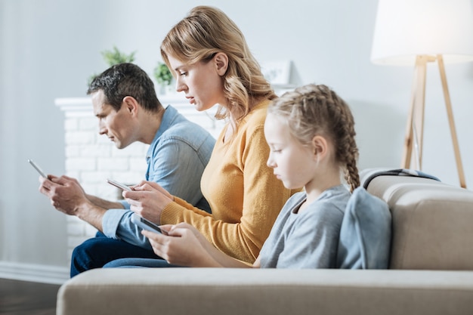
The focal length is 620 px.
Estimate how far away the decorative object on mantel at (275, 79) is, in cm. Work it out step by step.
Opposite edges: (278, 60), (278, 95)
Actual size ≈ 20.2 cm
Apparent size = 95 - 60 = 35 px
Distance = focal length * actual size / apparent size = 620 * 20.2 / 35 = 357.8 cm
